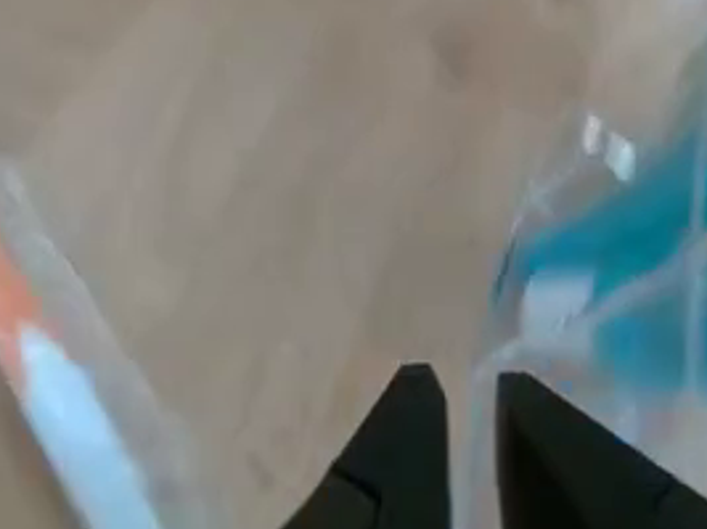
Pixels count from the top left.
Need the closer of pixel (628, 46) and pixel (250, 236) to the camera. pixel (250, 236)
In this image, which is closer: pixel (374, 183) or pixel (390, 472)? pixel (390, 472)
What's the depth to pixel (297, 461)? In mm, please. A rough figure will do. about 205 millimeters
